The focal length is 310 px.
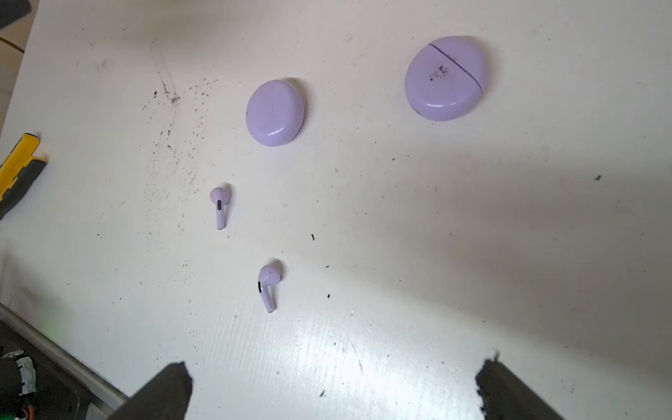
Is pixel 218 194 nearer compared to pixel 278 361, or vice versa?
pixel 278 361

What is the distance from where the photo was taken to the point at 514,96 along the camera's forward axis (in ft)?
0.64

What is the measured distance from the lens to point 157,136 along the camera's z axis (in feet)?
1.03

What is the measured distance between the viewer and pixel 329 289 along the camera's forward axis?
22.4 centimetres

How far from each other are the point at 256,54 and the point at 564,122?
0.789 feet

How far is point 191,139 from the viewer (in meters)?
0.30

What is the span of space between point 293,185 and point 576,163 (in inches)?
7.18

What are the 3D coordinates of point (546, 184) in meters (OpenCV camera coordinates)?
(0.122, -0.014, 0.182)

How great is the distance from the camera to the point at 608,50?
178mm

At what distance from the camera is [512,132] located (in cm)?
19.2

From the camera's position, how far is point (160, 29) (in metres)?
0.34

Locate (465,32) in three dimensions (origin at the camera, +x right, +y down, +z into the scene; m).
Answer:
(0.088, -0.113, 0.210)

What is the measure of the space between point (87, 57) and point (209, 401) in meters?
0.41

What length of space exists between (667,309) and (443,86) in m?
0.16

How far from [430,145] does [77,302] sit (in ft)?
1.25

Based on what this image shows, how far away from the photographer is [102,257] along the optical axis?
32.4 cm

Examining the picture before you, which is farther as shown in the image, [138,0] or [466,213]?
[138,0]

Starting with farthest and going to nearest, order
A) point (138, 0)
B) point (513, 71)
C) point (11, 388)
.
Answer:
point (138, 0)
point (11, 388)
point (513, 71)

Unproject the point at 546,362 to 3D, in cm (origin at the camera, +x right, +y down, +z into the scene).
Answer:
(11.4, 7.7, 17.2)

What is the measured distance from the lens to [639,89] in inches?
6.71

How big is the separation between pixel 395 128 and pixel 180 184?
20.5 cm

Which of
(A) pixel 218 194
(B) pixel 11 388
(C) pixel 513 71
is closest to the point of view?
(C) pixel 513 71

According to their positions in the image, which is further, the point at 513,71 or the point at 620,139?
the point at 513,71
